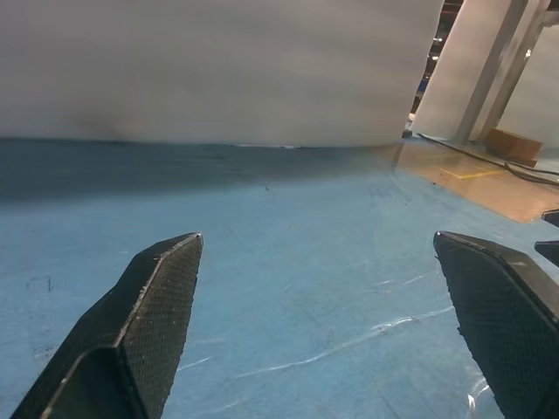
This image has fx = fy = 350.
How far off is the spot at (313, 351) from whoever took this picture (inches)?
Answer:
About 8.6 inches
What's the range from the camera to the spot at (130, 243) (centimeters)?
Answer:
About 29.3 centimeters
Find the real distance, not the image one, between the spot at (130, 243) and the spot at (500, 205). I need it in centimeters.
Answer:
About 57.5 centimeters
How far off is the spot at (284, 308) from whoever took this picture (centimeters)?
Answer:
About 25.2 centimeters
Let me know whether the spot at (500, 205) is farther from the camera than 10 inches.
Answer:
Yes
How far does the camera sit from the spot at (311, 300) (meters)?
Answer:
About 0.266 meters
